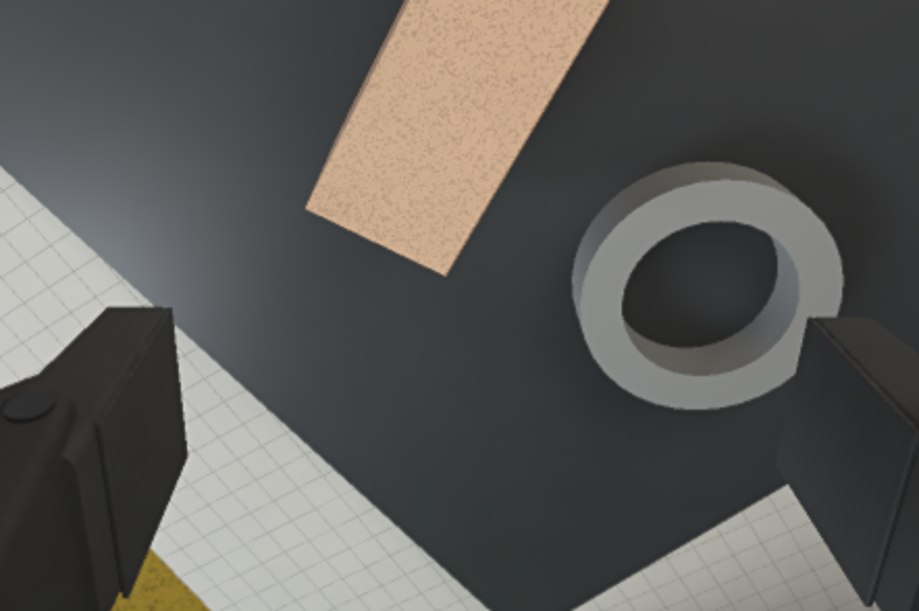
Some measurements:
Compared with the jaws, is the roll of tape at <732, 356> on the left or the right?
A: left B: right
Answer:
B: right
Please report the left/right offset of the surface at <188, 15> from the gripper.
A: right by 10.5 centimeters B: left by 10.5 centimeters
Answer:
B: left by 10.5 centimeters
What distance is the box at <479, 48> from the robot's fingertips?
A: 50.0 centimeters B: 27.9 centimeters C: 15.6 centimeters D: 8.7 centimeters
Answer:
C: 15.6 centimeters
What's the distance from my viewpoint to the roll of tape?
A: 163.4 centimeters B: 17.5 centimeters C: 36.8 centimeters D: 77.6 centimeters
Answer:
C: 36.8 centimeters
